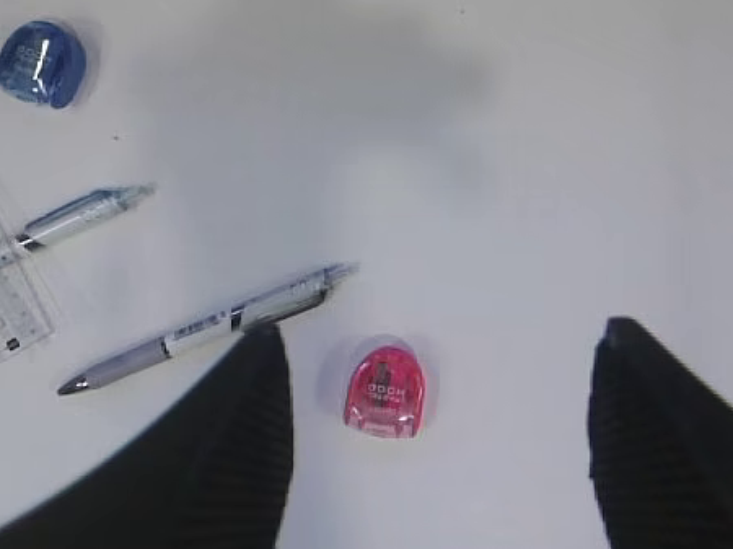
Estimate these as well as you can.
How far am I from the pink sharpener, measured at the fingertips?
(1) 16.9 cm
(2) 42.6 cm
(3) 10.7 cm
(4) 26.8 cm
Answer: 4
